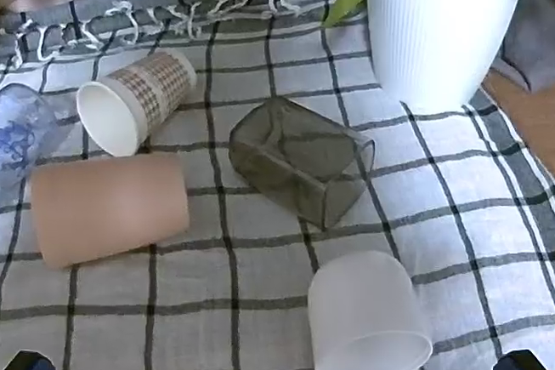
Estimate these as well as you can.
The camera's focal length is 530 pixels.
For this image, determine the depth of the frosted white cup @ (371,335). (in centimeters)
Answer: 27.1cm.
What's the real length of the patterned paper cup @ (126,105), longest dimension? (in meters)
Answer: 0.108m.
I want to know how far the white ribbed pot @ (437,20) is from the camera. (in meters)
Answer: 0.388m.
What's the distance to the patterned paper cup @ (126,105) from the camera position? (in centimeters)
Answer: 39.8cm.
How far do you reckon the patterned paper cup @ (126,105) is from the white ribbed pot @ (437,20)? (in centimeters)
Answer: 25.8cm.
